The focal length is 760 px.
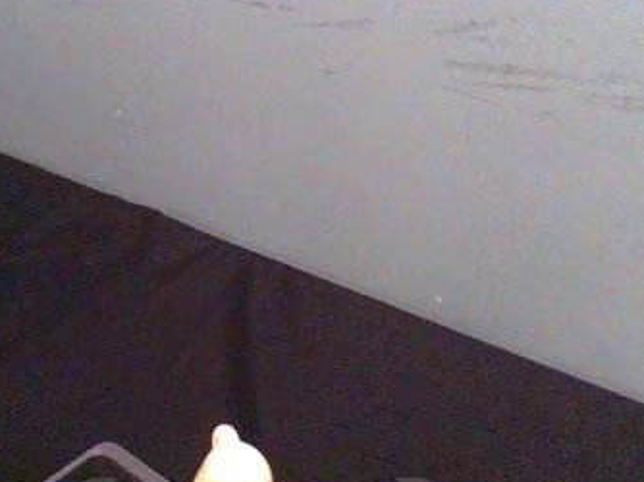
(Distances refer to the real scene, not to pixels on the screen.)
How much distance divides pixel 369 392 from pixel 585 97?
0.602 ft

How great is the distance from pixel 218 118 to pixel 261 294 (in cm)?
12.9

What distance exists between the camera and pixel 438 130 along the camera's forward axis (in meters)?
0.43

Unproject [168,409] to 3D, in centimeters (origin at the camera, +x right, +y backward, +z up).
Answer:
(-8.3, -40.1, -9.1)

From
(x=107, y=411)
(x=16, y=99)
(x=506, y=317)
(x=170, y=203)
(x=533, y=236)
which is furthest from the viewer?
(x=16, y=99)

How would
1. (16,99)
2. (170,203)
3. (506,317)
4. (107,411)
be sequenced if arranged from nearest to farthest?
1. (107,411)
2. (506,317)
3. (170,203)
4. (16,99)

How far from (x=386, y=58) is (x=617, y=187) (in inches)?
5.44

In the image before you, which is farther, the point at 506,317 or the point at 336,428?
the point at 506,317

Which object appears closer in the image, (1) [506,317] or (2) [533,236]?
(2) [533,236]

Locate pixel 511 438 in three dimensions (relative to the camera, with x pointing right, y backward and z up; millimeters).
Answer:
(94, -391, -99)

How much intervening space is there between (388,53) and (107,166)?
299mm

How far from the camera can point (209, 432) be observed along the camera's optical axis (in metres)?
0.39

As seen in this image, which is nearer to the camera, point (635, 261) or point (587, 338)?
point (635, 261)

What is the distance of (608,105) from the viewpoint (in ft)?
1.23

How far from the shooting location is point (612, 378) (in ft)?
1.42

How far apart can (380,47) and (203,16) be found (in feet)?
0.44

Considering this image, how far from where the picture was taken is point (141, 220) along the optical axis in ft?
1.93

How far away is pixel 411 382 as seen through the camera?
42.7cm

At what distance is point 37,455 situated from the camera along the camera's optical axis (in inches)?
14.48

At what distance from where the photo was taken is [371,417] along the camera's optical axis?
0.40 m

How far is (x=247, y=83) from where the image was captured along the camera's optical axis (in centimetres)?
50.2

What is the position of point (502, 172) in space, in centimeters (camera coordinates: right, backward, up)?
(9.4, -42.1, 3.6)
